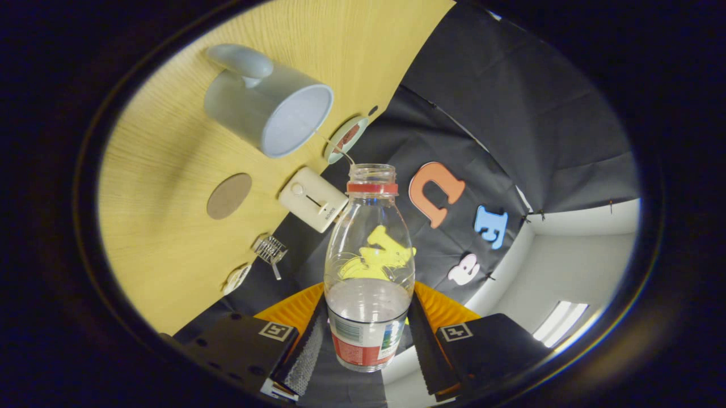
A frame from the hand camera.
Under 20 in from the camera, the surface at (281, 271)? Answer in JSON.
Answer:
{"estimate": false}
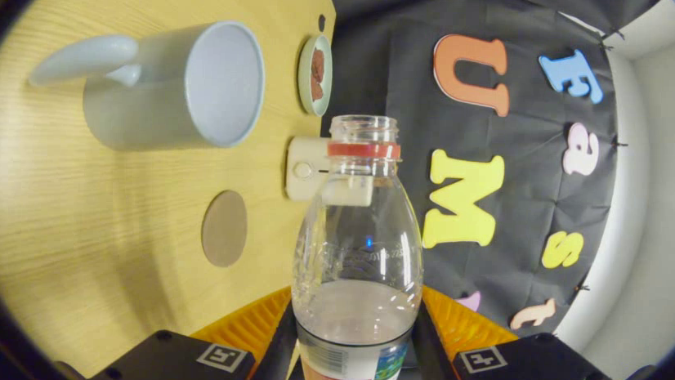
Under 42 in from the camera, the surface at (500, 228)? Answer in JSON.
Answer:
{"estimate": true}
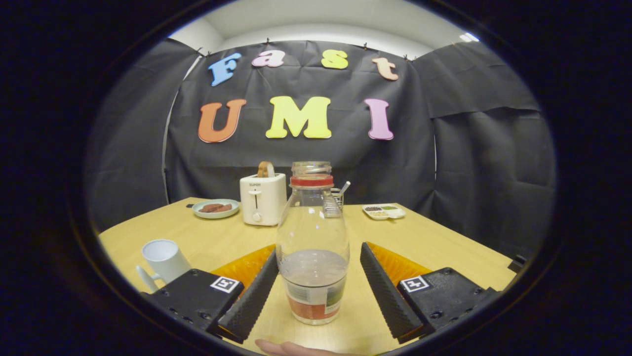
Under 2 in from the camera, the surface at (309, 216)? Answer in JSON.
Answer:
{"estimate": false}
